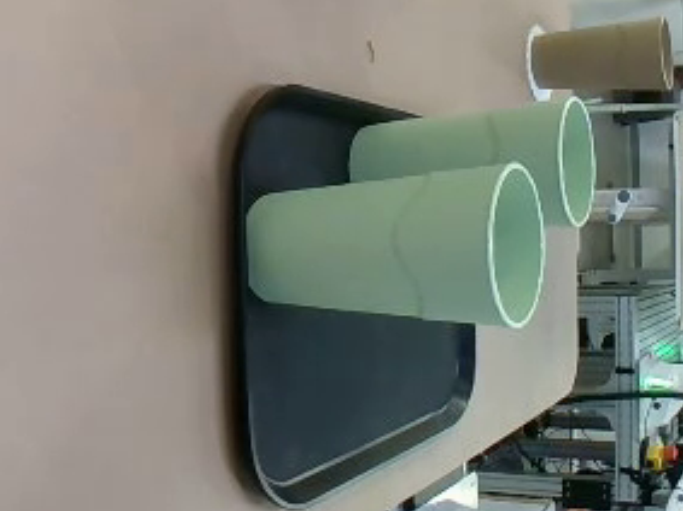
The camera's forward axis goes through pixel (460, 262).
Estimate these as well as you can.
In the camera's frame, with x forward, y left, z up, what is the (x, y, z) position of the brown cup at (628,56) in centimeters?
95.7, -18.5, 23.3

